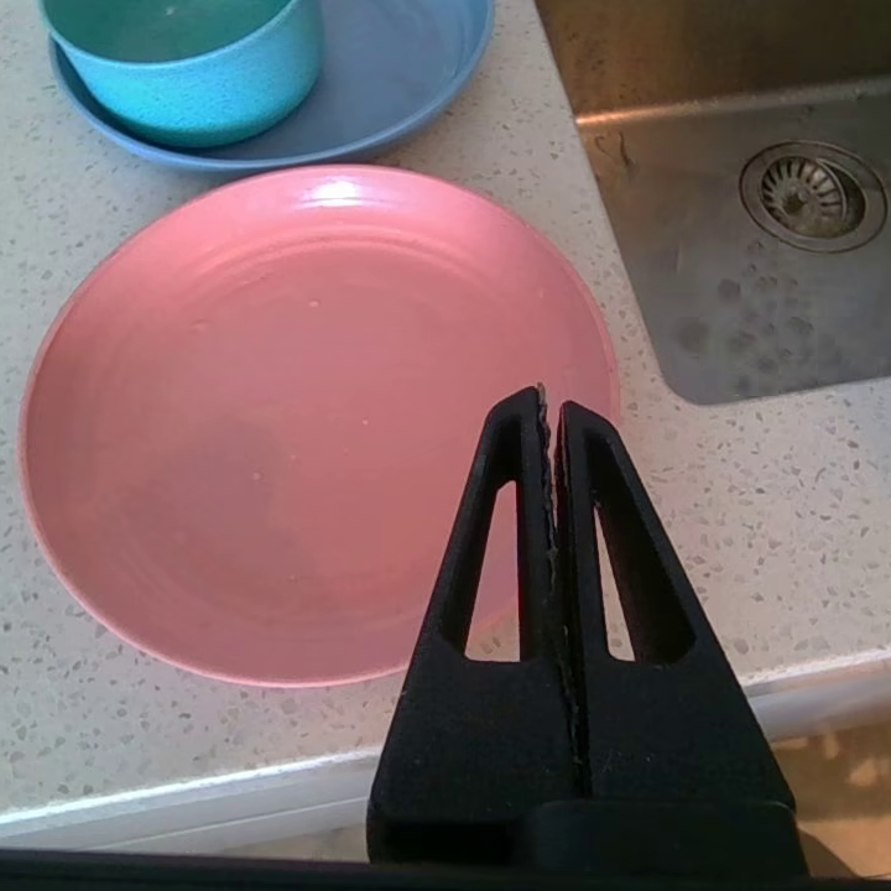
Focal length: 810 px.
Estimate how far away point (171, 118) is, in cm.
32.9
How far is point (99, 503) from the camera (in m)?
0.28
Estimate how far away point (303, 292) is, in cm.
32.1
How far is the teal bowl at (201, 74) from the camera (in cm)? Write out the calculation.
Real span ≈ 10.0 cm
Endpoints: (77, 74), (319, 74)
Span in the image = 319 - 77 = 242 px
Depth = focal length · real span / span in the image = 810 · 10.0 / 242 = 33.5 cm
